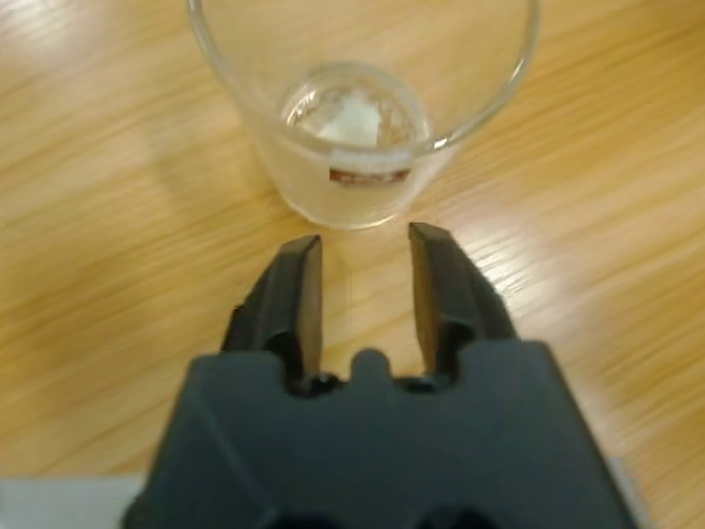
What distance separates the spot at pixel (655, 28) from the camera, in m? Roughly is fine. Estimated at 0.18 metres.
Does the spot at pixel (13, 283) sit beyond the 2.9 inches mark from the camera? Yes.
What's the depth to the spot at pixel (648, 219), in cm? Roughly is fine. 17 centimetres from the camera.
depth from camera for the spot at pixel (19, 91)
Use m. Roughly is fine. Somewhere near 0.16 metres.
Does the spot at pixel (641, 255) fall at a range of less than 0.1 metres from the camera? No.
